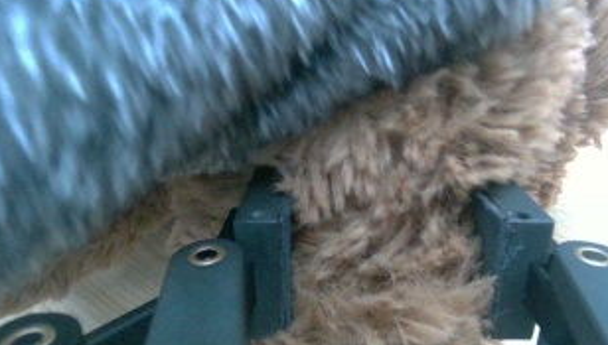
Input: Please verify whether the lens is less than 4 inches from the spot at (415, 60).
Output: yes
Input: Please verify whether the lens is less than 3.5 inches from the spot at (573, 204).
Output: no
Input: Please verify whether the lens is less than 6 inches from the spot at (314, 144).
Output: yes
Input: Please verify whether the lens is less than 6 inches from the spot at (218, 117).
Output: yes
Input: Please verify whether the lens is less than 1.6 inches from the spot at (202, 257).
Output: no
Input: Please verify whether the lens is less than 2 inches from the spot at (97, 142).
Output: no
